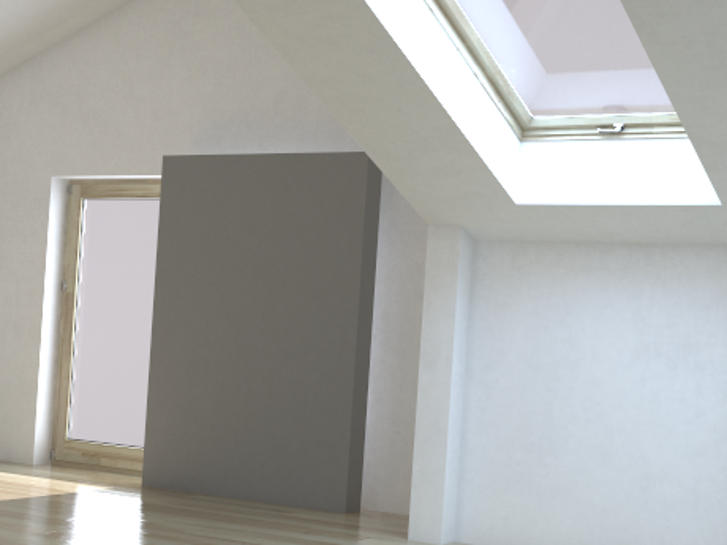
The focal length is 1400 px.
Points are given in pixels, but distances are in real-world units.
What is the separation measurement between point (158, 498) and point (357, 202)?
223 centimetres

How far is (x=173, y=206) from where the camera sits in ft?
31.0

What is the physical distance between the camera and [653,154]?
22.5 feet

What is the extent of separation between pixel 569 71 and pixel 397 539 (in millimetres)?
2677

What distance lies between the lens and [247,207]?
30.0 ft

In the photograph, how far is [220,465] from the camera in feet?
29.8

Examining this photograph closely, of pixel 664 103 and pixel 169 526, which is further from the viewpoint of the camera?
pixel 169 526

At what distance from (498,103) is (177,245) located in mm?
3178

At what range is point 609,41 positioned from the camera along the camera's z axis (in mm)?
6349

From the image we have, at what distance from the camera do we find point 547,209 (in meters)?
7.14

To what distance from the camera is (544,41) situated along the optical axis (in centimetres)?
648

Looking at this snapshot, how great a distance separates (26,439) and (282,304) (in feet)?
8.76

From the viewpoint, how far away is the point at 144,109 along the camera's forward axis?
10.0 meters

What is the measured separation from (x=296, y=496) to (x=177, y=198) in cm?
218

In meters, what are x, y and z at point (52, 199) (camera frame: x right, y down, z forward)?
(-2.32, -0.54, 10.44)

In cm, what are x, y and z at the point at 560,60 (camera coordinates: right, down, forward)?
(91, -98, 659)

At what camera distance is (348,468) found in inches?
339

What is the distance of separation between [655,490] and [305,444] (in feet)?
8.17

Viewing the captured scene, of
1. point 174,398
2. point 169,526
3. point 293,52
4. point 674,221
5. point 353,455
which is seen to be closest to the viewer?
point 293,52

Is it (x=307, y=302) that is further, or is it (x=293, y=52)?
(x=307, y=302)

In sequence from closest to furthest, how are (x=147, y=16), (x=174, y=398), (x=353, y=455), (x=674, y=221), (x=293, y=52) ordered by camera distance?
1. (x=293, y=52)
2. (x=674, y=221)
3. (x=353, y=455)
4. (x=174, y=398)
5. (x=147, y=16)

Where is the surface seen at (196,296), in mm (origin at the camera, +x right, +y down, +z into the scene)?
(-1108, 159, 9285)
